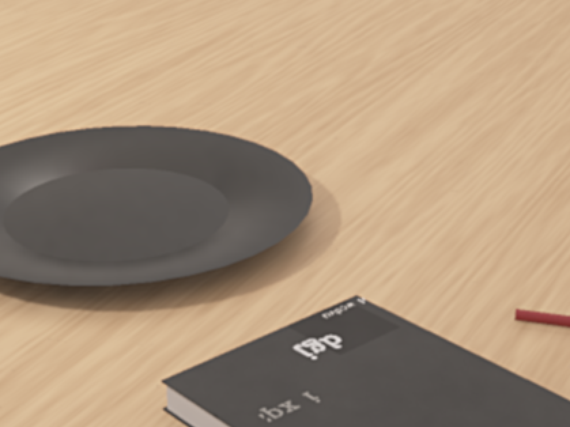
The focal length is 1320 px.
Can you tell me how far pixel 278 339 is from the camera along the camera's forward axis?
25.87 inches

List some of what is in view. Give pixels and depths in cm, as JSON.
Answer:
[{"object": "plate", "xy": [113, 206], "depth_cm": 83.7}]

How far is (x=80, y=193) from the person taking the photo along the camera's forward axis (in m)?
0.856

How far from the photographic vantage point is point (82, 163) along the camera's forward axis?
895 mm

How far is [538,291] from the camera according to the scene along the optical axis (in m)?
0.740

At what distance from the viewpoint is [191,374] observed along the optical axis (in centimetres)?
62.6

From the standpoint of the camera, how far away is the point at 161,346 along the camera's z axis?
26.91 inches

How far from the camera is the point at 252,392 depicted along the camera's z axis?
0.612m
